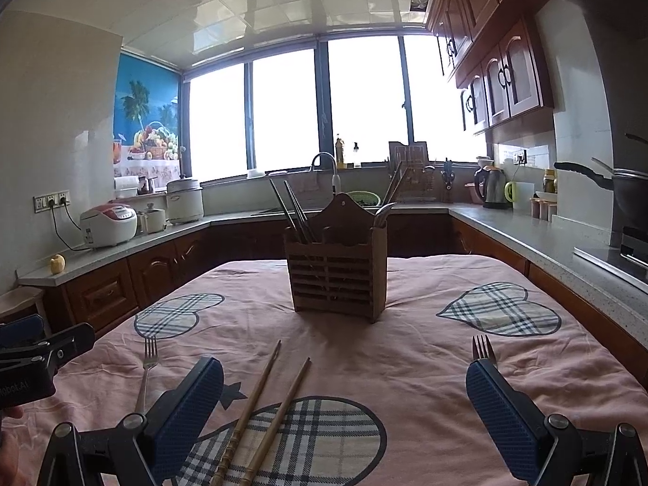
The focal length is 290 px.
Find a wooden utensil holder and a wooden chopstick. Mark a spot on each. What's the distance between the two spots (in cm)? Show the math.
Wooden utensil holder: at (332, 277), depth ~ 45.4 cm
Wooden chopstick: at (217, 481), depth ~ 17.6 cm
Offset in the image plane ~ 18.3 cm
Depth offset = 45.4 - 17.6 = 27.8 cm
Total distance = sqrt(offset in the image plane**2 + depth offset**2) = sqrt(18.3**2 + 27.8**2) = 33.3 cm
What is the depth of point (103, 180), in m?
1.233
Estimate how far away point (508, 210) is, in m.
1.346
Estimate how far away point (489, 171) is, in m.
1.479
